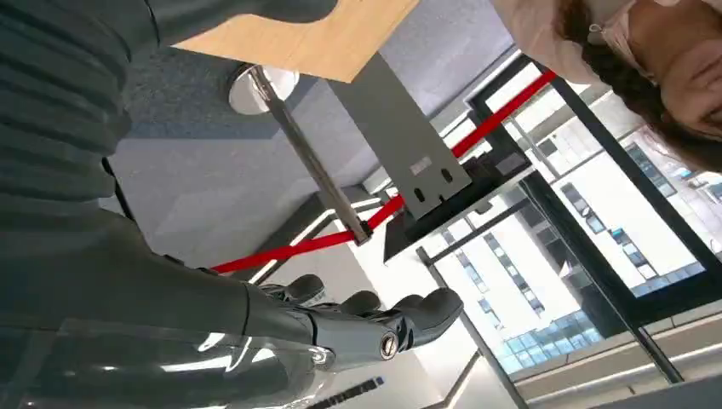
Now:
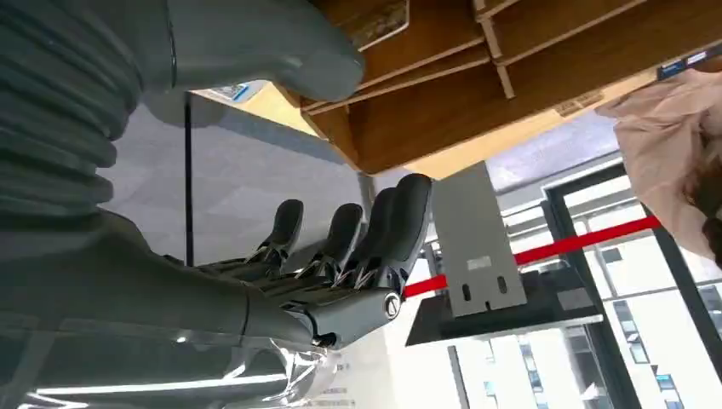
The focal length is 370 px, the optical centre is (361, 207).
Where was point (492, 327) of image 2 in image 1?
[450, 214]
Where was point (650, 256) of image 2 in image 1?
[574, 129]
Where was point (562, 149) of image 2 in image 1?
[468, 56]
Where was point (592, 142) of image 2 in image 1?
[491, 41]
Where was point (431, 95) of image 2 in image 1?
out of view
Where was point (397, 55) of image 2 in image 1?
out of view
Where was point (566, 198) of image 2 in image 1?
[488, 103]
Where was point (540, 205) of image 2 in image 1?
[468, 117]
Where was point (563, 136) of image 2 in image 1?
[463, 42]
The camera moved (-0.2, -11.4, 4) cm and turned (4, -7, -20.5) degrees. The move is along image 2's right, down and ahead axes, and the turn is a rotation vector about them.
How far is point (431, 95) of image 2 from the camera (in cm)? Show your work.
Match in image 1: out of view, so can't triangulate
Depth by eye ≈ 22.4 cm
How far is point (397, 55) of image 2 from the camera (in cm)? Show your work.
Match in image 1: out of view, so can't triangulate
Depth by eye ≈ 18.5 cm
